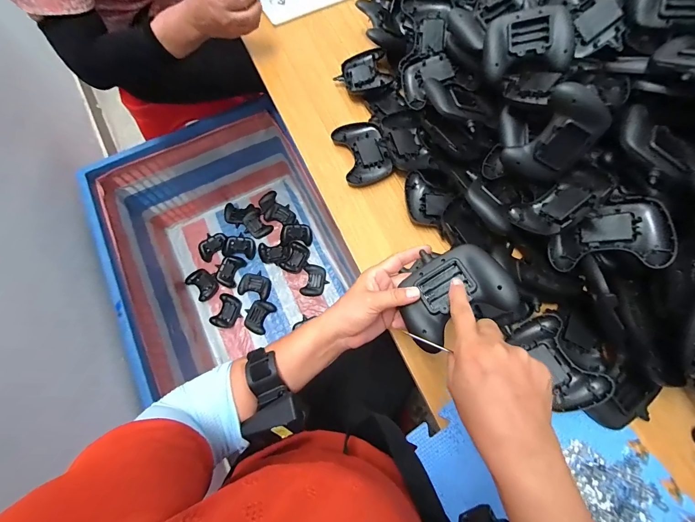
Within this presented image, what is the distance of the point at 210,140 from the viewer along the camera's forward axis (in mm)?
1053

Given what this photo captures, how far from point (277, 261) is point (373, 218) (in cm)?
78.3

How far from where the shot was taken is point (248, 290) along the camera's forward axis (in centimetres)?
123.4

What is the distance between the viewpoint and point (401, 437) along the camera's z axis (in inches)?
17.10

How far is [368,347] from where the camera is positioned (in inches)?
24.20

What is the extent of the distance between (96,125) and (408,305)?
1.638m

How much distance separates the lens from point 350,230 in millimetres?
538

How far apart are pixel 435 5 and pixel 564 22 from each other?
0.679 feet

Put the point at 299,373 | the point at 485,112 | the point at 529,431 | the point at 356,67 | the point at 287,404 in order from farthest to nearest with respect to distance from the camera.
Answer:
the point at 356,67 → the point at 485,112 → the point at 299,373 → the point at 287,404 → the point at 529,431

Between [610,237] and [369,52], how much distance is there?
533 millimetres

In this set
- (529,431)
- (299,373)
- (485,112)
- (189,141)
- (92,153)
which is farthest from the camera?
(92,153)

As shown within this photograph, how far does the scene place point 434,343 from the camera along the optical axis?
352 mm

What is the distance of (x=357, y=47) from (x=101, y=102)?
1436 millimetres

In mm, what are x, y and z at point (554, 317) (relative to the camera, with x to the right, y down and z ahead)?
(298, 82, 462)

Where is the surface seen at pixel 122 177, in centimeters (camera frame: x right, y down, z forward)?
(-69.8, -25.9, 99.6)

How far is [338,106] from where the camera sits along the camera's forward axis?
63.3 cm

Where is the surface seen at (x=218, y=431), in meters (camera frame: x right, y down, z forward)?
(-0.134, 0.177, 0.333)

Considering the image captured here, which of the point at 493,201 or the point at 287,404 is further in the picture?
the point at 493,201

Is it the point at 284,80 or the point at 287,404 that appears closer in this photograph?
the point at 287,404

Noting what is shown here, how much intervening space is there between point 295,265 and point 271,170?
39.8cm

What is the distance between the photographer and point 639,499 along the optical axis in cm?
40.9

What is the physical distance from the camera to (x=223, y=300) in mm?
1209
